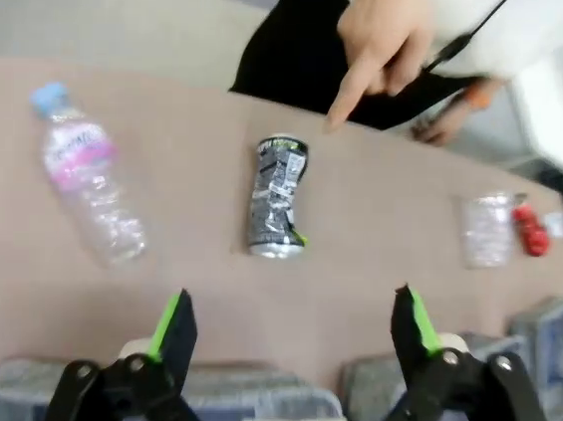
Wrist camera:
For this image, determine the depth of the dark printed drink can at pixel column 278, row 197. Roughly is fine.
33cm
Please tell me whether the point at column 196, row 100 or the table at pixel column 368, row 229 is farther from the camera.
the table at pixel column 368, row 229
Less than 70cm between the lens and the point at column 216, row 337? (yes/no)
yes
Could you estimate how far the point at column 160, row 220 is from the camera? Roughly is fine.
31cm
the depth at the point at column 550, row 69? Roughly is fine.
116cm
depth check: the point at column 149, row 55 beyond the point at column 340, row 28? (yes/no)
yes
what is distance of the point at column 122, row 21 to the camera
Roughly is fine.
122cm
